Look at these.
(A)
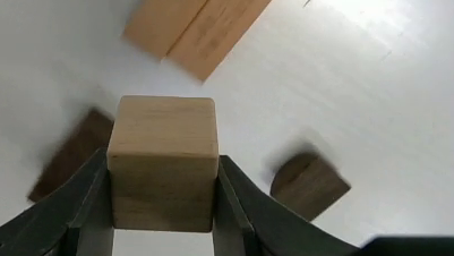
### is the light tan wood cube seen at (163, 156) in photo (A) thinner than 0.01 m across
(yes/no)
no

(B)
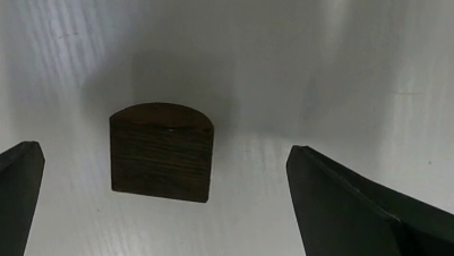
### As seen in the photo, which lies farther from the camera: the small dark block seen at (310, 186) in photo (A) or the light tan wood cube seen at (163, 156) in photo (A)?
small dark block

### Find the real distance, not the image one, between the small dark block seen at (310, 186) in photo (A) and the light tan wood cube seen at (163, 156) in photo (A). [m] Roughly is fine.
0.15

